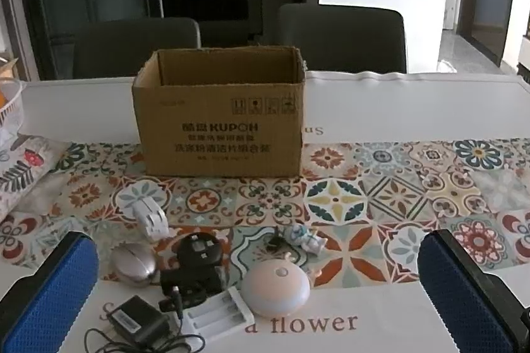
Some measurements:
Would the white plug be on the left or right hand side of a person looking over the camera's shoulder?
left
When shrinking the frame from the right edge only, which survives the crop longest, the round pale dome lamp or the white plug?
the white plug
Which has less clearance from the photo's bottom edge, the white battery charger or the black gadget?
the white battery charger
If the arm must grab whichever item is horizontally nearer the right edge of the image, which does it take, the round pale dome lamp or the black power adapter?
the round pale dome lamp
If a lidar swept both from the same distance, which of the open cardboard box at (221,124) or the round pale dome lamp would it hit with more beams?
the open cardboard box
